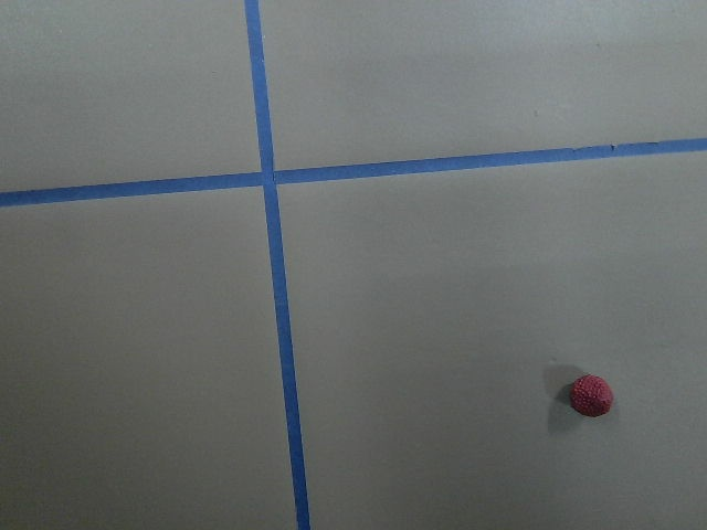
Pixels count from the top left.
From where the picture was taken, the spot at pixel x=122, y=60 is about three hundred fifty-nine millimetres away.
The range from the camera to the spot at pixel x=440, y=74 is three hundred seventy-nine millimetres.
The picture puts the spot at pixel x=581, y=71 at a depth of three hundred eighty-eight millimetres.
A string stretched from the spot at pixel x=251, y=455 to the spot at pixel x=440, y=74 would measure three hundred fifteen millimetres.
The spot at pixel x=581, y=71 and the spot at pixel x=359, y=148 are one hundred seventy-nine millimetres apart.
